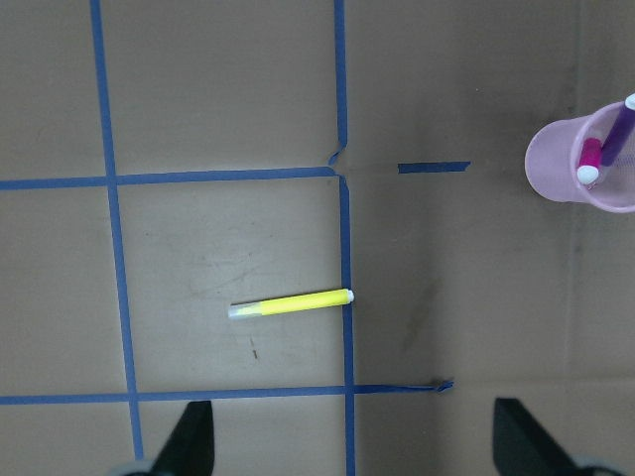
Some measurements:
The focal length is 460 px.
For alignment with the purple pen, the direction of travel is right.
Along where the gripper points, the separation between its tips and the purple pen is 0.24 m.
